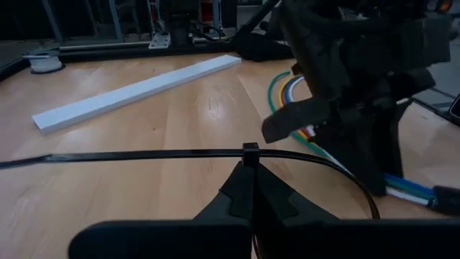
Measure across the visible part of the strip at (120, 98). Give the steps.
Physical span ≈ 38.6 cm
Edge pixels: (37, 125), (240, 60)
Span in the image = √((240 - 37)² + (125 - 60)²) = 213 px
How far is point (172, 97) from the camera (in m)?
0.386
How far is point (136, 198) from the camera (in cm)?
21.0
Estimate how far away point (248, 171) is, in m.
0.094
